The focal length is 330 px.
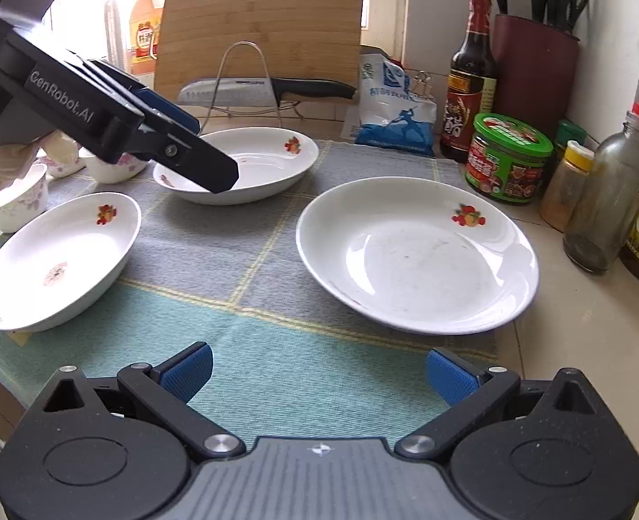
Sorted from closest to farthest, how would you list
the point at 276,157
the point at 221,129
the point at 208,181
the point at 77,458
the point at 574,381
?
the point at 77,458 → the point at 574,381 → the point at 208,181 → the point at 276,157 → the point at 221,129

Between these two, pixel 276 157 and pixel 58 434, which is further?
pixel 276 157

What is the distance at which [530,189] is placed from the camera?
0.33m

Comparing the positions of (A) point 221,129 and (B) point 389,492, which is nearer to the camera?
(B) point 389,492

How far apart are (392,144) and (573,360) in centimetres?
35.1

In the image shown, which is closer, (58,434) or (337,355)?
(58,434)

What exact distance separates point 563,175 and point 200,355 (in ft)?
1.26

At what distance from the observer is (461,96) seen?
375mm

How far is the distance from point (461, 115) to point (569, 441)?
43.9 cm

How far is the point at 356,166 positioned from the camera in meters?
0.40

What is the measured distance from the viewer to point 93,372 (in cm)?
17.3

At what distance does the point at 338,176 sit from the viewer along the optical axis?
0.37 meters

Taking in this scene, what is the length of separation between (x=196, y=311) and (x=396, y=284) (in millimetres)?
142

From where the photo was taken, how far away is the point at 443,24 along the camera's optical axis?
0.40 meters

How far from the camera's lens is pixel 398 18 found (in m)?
0.49

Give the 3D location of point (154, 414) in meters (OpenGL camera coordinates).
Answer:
(-0.037, -0.034, -0.062)

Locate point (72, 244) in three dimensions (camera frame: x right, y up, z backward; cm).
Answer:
(-24.9, 1.8, -26.8)

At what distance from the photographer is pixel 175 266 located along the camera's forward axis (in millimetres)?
254

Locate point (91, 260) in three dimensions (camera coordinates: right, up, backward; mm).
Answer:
(-207, 1, -251)

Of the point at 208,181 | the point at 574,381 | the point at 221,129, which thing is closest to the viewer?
the point at 574,381

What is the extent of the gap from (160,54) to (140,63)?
129mm

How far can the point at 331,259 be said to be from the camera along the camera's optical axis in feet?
0.81

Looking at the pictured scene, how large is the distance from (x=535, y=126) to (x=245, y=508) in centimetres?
50.6
